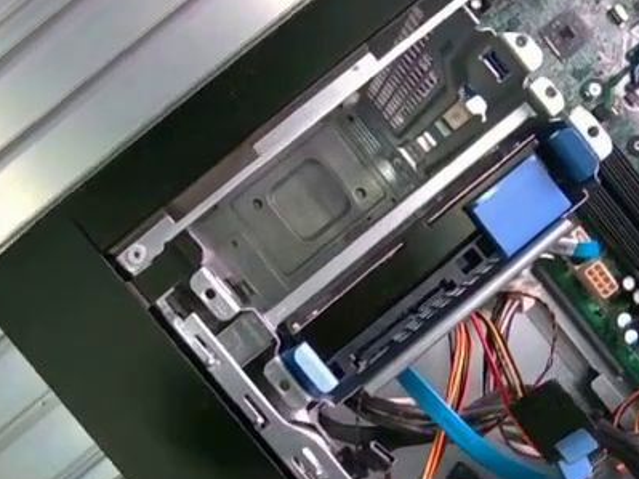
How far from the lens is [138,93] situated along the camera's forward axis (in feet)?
1.171

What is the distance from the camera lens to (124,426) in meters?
0.175

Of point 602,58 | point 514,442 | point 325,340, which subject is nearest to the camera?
point 325,340

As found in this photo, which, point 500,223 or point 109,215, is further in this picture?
point 500,223

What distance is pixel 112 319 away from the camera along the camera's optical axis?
0.176m

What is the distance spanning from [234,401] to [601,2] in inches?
12.19

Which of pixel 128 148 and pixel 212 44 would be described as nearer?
pixel 128 148

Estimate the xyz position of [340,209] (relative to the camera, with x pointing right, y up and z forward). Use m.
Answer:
(0.011, 0.017, 0.357)

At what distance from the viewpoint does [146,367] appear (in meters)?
0.176

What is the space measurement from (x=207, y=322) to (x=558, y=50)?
26.7 centimetres

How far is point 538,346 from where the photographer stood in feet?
1.176

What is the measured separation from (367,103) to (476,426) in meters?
0.176

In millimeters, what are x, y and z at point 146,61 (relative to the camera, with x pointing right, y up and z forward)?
(-98, 100, 358)

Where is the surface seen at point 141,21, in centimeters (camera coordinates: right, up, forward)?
(-10.0, 12.2, 35.9)

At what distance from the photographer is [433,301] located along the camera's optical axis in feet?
0.676

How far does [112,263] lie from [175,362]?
0.110 ft

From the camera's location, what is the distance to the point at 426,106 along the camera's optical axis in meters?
0.284

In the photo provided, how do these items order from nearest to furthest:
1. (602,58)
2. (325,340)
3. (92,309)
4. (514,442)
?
1. (92,309)
2. (325,340)
3. (514,442)
4. (602,58)

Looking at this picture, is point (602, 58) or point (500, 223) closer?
point (500, 223)

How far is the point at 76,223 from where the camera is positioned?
0.176m

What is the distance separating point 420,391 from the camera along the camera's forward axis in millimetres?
243

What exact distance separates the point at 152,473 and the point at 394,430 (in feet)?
0.444

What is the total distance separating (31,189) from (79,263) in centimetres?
20.0
